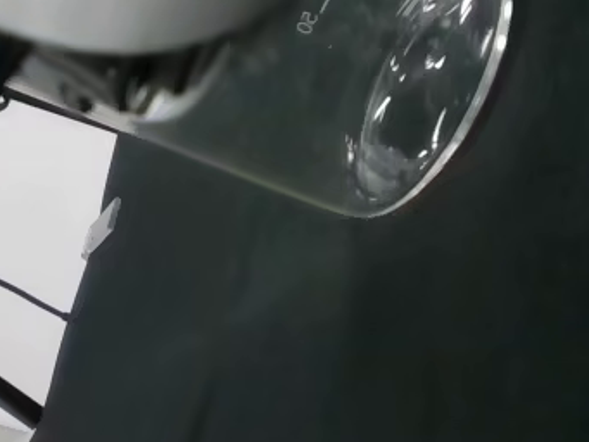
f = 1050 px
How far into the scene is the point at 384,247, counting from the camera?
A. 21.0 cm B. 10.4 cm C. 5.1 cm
A. 21.0 cm
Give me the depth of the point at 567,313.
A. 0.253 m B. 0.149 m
B. 0.149 m
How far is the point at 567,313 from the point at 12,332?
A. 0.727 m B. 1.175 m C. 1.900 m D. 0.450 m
A. 0.727 m
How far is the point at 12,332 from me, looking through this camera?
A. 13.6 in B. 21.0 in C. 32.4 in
C. 32.4 in
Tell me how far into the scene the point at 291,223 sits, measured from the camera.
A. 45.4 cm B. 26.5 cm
B. 26.5 cm
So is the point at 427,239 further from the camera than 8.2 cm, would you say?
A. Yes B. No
A. Yes
